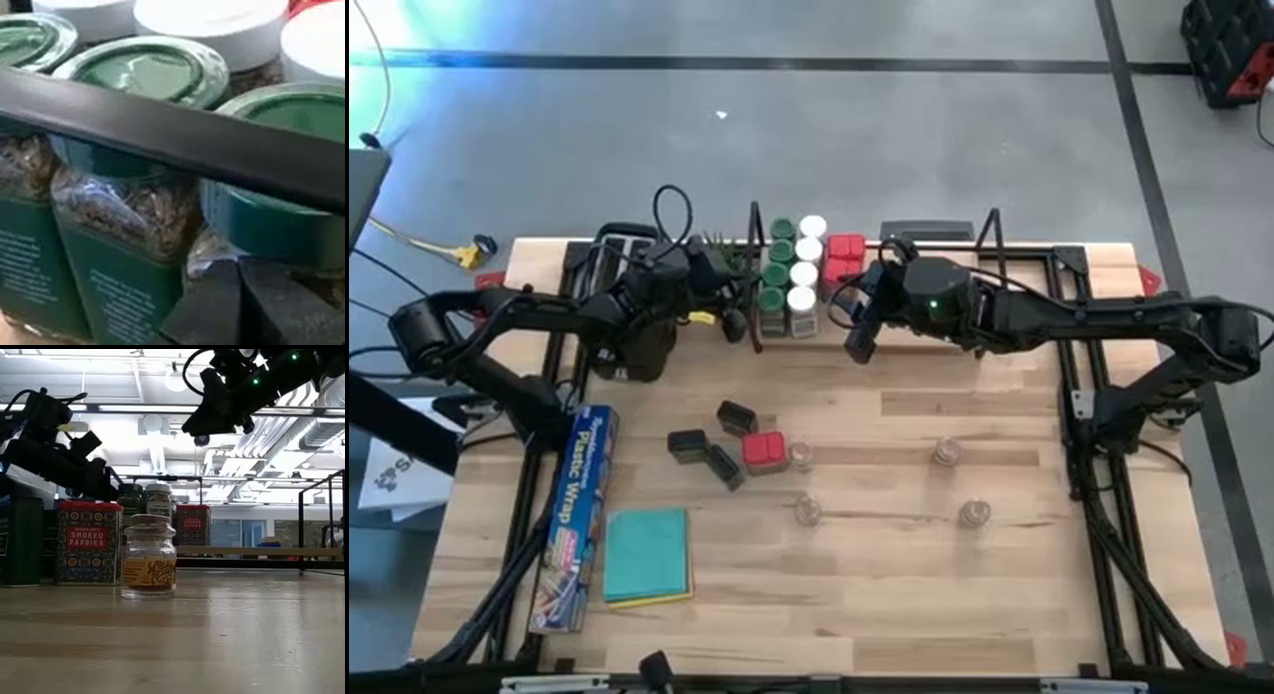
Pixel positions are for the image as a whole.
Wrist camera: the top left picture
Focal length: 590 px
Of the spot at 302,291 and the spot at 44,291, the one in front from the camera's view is the spot at 302,291.
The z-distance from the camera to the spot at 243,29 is eighteen centimetres.
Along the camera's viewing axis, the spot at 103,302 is eighteen centimetres out.
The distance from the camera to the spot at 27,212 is seventeen centimetres.
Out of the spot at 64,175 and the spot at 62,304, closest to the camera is the spot at 64,175.
